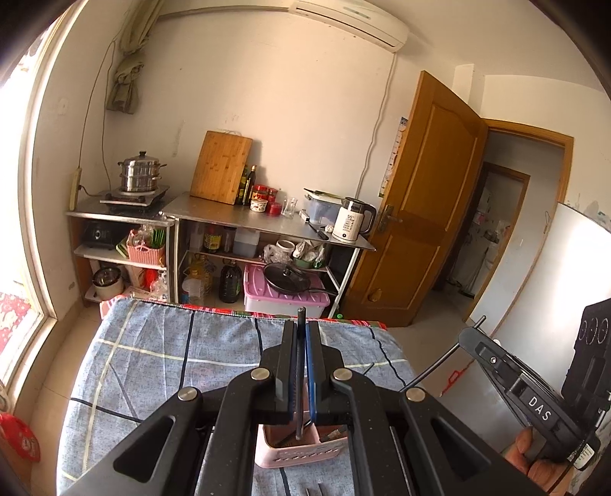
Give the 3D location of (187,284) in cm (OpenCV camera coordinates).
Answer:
(-74.6, 11.2, 138.7)

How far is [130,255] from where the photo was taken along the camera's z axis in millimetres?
1029

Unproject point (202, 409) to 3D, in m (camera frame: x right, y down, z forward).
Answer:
(-0.034, 0.048, 0.063)

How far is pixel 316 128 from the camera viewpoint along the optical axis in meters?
1.372

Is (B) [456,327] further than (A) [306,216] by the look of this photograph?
Yes

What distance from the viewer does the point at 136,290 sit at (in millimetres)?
1295

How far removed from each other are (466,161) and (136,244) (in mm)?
2214

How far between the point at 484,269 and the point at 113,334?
439.7 cm

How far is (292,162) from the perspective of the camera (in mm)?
1459

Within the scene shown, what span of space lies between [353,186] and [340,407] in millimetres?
1721

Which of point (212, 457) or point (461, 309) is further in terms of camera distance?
point (461, 309)

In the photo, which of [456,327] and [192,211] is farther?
[456,327]

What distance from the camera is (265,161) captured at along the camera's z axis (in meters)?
1.419

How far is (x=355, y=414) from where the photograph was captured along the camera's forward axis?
62 mm

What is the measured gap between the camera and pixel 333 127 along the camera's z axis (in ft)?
4.560

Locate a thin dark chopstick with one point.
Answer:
[301,317]

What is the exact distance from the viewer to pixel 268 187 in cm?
150.0

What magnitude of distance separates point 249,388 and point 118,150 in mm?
1796

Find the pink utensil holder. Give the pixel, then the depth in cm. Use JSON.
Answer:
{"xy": [302, 454], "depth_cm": 26.1}

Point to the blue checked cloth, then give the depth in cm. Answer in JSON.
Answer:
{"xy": [153, 366], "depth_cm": 35.8}
